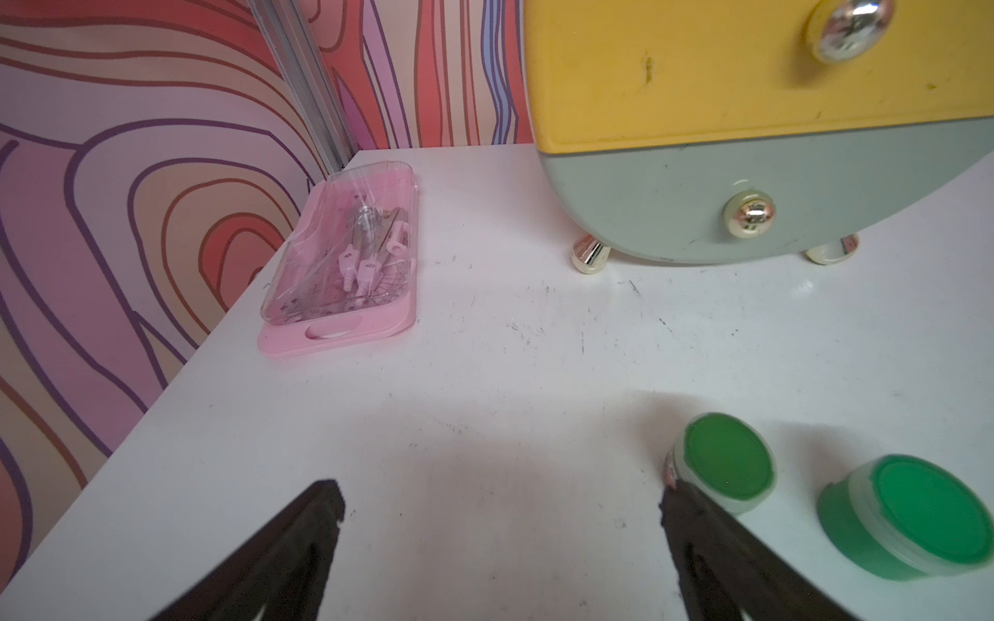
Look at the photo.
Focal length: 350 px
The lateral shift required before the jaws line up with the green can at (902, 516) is 139 mm right.
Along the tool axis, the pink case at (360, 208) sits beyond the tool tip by 268 mm.
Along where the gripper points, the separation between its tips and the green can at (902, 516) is 13 mm.
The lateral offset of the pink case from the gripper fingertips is 130 mm left.
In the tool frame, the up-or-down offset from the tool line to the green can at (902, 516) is 27 mm down.
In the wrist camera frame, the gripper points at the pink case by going up.
